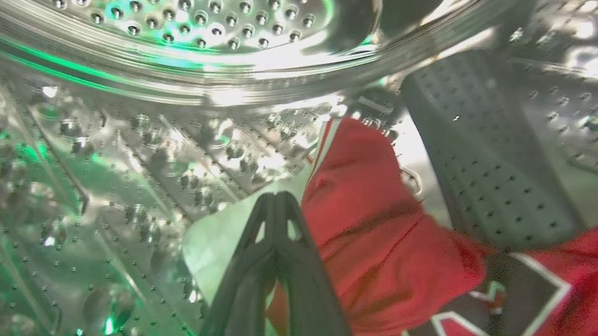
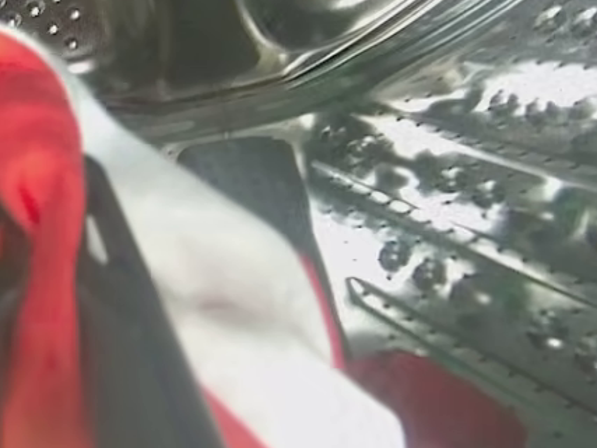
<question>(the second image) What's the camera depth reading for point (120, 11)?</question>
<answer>37.2 cm.</answer>
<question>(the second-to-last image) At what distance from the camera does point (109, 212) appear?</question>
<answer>Roughly 20.4 cm from the viewpoint.</answer>
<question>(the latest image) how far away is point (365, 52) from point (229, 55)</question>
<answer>About 7.4 cm apart.</answer>
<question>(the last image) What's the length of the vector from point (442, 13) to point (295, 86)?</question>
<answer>That's roughly 8.3 cm.</answer>
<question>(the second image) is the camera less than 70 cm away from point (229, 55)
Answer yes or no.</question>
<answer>yes</answer>
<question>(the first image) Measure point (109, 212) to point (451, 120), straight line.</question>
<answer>24.0 cm or so.</answer>
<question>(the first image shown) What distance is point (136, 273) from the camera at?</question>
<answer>It's roughly 19.2 cm from the lens.</answer>
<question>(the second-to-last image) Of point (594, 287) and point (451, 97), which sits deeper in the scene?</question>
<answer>point (451, 97)</answer>
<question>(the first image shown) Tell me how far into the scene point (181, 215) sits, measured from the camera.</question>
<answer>21.6 cm from the camera.</answer>
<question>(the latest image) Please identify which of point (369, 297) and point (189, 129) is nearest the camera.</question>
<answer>The nearer one is point (369, 297).</answer>
